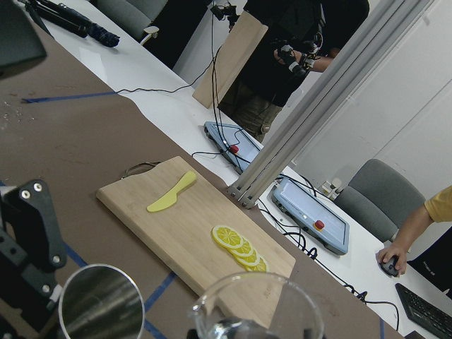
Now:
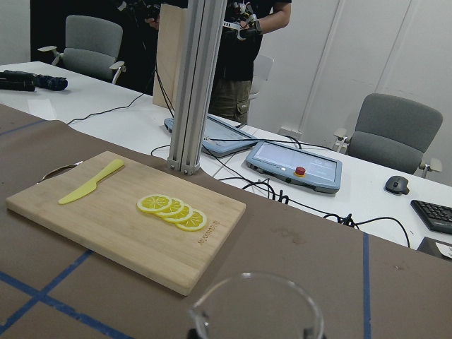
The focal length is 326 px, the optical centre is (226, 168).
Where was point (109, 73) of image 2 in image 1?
[139, 33]
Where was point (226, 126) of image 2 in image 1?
[257, 149]
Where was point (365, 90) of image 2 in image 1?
[368, 150]
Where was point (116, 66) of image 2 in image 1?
[150, 31]
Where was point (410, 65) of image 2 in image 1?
[414, 146]
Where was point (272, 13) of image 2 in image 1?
[326, 56]
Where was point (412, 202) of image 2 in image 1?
[397, 285]
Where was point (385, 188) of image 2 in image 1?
[379, 264]
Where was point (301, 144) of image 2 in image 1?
[315, 191]
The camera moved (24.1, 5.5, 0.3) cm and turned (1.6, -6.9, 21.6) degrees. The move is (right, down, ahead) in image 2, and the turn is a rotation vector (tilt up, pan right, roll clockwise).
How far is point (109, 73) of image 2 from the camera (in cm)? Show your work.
Same point in image 1: (139, 33)
Lens distortion: small
Corrected for the turn = (139, 33) rotated by (-1.6, 6.9, -21.6) degrees = (140, 80)
Disparity in x = 140 - 109 = 31 px
Pixels from centre = 140 - 226 = -86 px
Depth = (focal length * move right - pixels from centre * move ahead) / disparity = (326 * 24.1 - (-86) * 0.3) / 31 = (7856.6 - (-25.8)) / 31 = 7882.4 / 31 = 254.3 cm
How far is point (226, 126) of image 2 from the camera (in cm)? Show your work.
Same point in image 1: (257, 149)
Lens distortion: small
Corrected for the turn = (257, 149) rotated by (-1.6, 6.9, -21.6) degrees = (289, 140)
Disparity in x = 289 - 226 = 63 px
Pixels from centre = 289 - 226 = 63 px
Depth = (focal length * move right - pixels from centre * move ahead) / disparity = (326 * 24.1 - 63 * 0.3) / 63 = (7856.6 - 18.9) / 63 = 7837.7 / 63 = 124.4 cm
